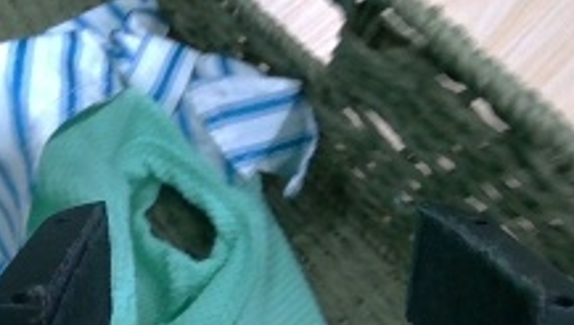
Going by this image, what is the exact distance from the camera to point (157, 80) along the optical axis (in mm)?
185

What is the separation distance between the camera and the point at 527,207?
0.141 m

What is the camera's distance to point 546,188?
0.429 ft

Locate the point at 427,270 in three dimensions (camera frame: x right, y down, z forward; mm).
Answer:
(23, 18, 98)

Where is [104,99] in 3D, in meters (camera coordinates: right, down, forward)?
(-0.057, -0.020, 0.174)

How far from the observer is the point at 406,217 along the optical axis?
0.640ft

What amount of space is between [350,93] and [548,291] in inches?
4.02

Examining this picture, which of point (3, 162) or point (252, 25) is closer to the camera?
point (3, 162)

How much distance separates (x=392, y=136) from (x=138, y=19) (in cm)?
10.3

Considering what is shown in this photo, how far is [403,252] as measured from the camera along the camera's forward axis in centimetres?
21.5

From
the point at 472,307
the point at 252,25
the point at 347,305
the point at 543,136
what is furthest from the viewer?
the point at 347,305

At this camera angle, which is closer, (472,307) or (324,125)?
(472,307)

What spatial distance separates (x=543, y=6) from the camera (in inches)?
11.46

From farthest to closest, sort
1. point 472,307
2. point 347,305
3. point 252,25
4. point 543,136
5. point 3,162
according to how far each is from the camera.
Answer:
point 347,305, point 252,25, point 3,162, point 543,136, point 472,307

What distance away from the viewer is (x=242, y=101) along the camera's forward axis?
18.1cm

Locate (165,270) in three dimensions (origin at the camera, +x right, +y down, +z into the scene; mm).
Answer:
(-41, 36, 186)

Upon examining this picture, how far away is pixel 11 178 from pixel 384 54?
0.367ft

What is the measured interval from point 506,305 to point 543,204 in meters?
0.065

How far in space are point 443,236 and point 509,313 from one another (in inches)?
0.75

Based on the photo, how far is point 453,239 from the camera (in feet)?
0.299

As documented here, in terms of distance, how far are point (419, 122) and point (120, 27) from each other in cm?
11.1

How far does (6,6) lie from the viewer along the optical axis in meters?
0.246

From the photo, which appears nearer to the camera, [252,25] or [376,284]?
[252,25]
